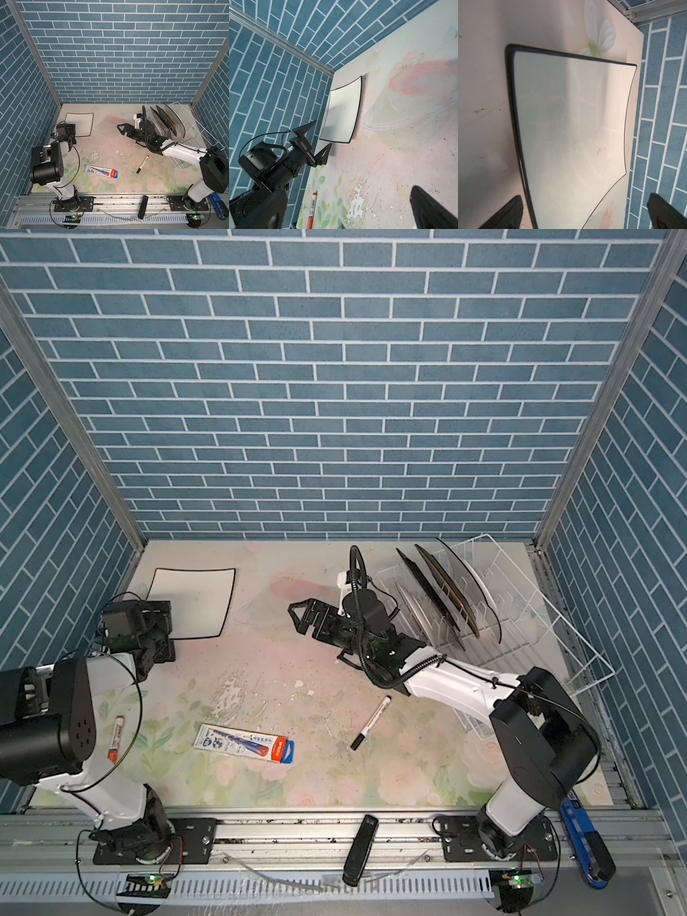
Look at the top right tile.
Robot self-check: advance 3.1 centimetres in gripper direction; still short of the white black-rimmed plate at x=571, y=129? Format: JSON
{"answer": true}

gripper axis vs the white black-rimmed plate at x=571, y=129: inside 1 centimetre? Format: JSON
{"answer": false}

